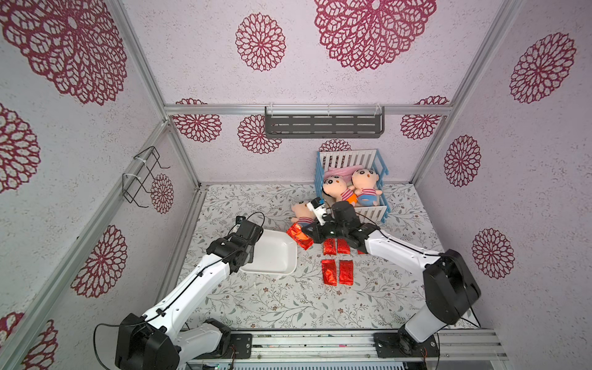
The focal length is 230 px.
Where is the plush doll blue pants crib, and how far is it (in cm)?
(366, 180), 102.7 cm
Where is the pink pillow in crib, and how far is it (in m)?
(345, 172), 1.136 m
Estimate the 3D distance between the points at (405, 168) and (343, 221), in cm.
73.6
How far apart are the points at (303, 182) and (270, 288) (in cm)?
59.1
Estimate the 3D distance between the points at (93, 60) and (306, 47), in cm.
63.4
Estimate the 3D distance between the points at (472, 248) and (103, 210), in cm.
125.9
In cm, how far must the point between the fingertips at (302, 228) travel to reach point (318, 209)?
12.0
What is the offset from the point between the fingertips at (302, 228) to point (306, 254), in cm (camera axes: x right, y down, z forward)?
2.1, 12.2, 12.5
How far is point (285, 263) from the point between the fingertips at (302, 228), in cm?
18.8
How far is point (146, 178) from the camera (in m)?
0.809
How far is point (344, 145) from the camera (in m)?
1.125
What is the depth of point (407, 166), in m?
1.212
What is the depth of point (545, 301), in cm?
62.9
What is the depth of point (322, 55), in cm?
81.3
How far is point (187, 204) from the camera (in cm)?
121.4
